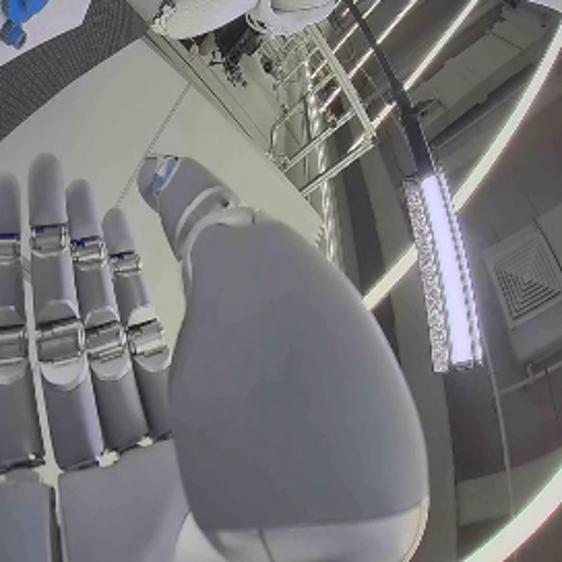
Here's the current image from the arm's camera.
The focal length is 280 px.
Q: distance from camera to the spot at (224, 36)? Don't use digits.
A: One thousand six hundred seventeen millimetres
Q: Relative to the spot at (15, 104), how far back does the spot at (406, 104) sit? Don't use digits.
A: Four hundred eighty-eight millimetres
Q: I want to know how far the spot at (1, 104) is from the camera. Don't use digits.
A: One hundred seventy-three millimetres
Q: Quick one: the spot at (67, 3) nearer the lens than the spot at (75, 50)? Yes or no?
A: Yes
